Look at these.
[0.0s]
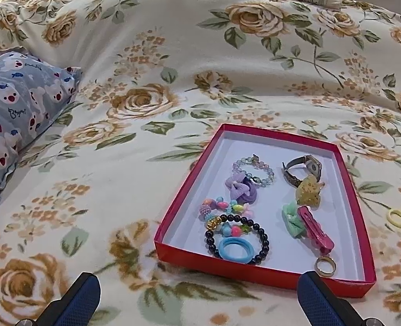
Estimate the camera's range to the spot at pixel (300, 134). 465mm
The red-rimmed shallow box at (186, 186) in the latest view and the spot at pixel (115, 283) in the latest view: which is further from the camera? the red-rimmed shallow box at (186, 186) in the latest view
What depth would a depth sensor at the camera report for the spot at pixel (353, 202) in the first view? 257mm
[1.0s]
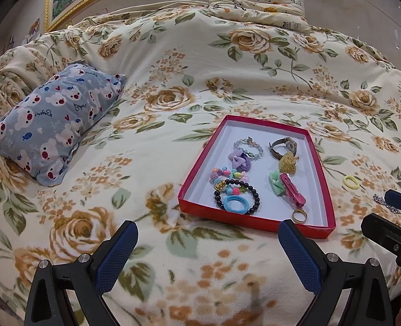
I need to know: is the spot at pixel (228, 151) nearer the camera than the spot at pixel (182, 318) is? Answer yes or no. no
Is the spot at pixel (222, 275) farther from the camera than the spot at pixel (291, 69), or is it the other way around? the spot at pixel (291, 69)
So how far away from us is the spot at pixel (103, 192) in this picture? 300mm
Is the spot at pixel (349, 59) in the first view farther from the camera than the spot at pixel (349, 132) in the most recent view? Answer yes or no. yes
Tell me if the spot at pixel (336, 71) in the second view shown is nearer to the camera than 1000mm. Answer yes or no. yes
